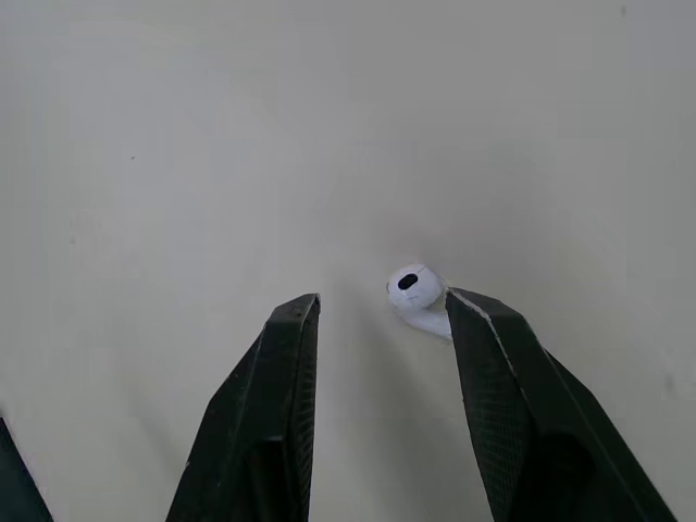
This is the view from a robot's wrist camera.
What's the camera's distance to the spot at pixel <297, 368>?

About 6.9 centimetres from the camera.

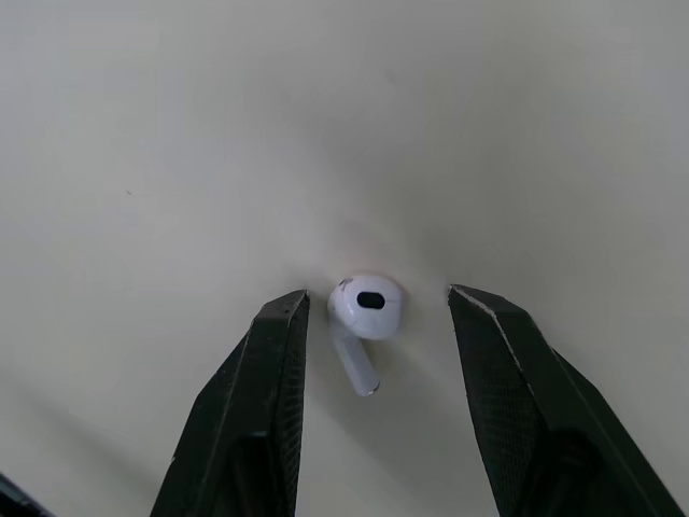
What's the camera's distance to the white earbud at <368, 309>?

About 10.0 centimetres from the camera.

